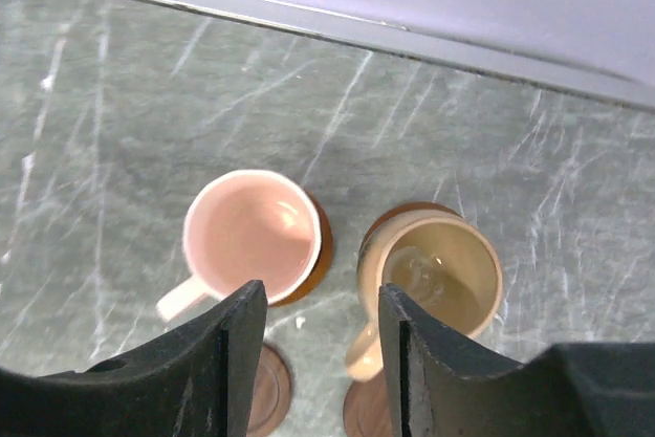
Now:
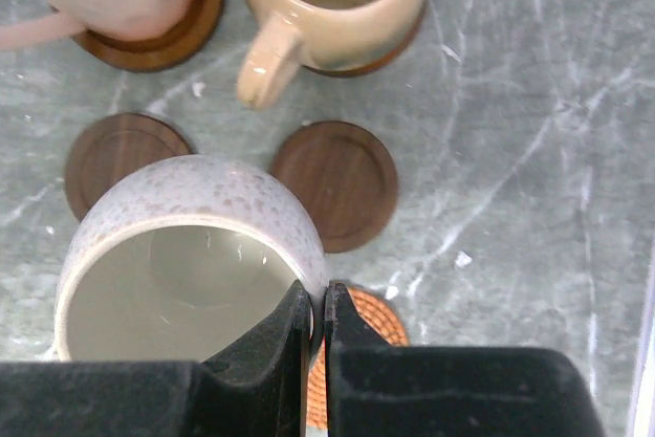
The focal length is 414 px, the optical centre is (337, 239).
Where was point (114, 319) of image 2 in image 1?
out of view
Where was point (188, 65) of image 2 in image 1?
[294, 304]
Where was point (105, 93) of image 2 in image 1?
hidden
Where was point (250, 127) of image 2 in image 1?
[336, 356]
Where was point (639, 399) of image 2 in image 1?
out of view
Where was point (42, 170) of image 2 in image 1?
hidden
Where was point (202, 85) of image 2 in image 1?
[303, 320]
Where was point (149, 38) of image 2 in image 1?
hidden
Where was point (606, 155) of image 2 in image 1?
hidden
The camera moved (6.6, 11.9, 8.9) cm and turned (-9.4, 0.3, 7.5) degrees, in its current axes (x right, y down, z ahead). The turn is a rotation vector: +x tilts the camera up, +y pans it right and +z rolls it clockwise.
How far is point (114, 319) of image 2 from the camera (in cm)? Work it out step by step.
Same point in image 1: out of view, so can't triangulate
Depth by eye: about 15.3 cm
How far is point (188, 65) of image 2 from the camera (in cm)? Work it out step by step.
Same point in image 1: (294, 304)
Lens distortion: small
Corrected for the turn = (294, 304) rotated by (9.4, -0.3, -7.5) degrees = (297, 241)
Shift in y = 241 - 65 = 176 px
Pixels from centre = 241 - 239 = 2 px
Depth = (focal length * move down - pixels from centre * move ahead) / shift = (414 * 11.9 - 2 * 8.9) / 176 = (4926.6 - 17.8) / 176 = 4908.8 / 176 = 27.9 cm
